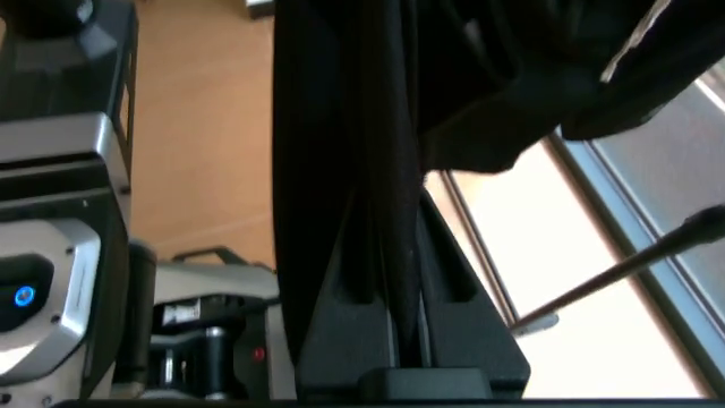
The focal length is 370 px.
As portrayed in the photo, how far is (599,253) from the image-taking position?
1.157 m

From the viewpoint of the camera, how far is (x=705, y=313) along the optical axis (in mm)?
1039

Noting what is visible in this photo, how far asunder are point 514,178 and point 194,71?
1369 millimetres

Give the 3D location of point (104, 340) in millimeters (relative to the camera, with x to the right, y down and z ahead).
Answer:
(-232, 123, 329)

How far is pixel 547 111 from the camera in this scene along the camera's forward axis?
1.760 feet

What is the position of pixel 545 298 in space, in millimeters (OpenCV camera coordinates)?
(565, 283, 1102)

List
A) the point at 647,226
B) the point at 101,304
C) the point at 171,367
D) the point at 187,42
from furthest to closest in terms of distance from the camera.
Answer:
1. the point at 187,42
2. the point at 647,226
3. the point at 171,367
4. the point at 101,304

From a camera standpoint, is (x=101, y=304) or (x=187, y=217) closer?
(x=101, y=304)

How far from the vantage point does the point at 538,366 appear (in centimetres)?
102.3

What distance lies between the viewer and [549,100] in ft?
1.687

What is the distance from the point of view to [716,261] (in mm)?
1052

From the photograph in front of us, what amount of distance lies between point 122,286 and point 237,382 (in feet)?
1.923

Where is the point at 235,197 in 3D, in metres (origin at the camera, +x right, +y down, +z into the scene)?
(-0.432, -0.027, 1.265)

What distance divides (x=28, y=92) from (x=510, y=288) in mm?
1164

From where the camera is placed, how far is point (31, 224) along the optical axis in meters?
0.342

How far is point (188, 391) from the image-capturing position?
0.830 meters

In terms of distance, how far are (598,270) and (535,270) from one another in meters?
0.197

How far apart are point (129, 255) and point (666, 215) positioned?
4.720 ft

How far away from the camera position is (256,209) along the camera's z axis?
1.245m

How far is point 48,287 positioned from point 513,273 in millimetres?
1127

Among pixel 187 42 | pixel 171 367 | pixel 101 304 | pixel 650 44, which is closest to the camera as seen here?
pixel 101 304

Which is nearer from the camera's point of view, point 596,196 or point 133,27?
point 133,27
